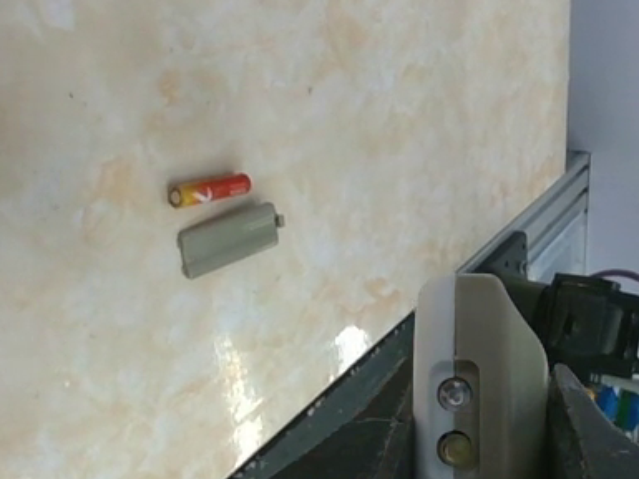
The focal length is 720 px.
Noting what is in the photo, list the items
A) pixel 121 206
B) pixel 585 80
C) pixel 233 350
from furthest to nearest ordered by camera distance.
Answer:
pixel 585 80 > pixel 233 350 > pixel 121 206

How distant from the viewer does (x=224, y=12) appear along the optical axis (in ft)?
1.17

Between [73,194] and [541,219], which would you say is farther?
[541,219]

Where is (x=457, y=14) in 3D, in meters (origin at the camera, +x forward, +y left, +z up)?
(0.526, -0.101, 0.165)

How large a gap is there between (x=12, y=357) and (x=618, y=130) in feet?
2.26

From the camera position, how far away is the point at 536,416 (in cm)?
10.9

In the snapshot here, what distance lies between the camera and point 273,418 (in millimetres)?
431

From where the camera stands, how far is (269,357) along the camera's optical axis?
16.53 inches

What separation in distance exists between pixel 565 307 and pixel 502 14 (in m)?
0.25

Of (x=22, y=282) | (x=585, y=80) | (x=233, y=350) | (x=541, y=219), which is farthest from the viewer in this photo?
(x=585, y=80)

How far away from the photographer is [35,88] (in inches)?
11.44

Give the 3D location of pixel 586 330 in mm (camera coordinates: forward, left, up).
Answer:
(524, -205, -70)

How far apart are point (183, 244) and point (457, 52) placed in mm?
282

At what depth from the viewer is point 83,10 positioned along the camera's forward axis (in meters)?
0.30

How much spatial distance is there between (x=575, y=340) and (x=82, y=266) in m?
0.36

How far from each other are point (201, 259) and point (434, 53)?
0.797 ft

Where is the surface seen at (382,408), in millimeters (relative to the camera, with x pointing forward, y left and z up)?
(112, -10, -27)

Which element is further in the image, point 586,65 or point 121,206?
point 586,65

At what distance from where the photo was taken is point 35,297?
303 mm

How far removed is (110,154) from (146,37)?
0.05 metres

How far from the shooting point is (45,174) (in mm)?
299

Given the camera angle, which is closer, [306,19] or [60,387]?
[60,387]

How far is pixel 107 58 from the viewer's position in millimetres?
312
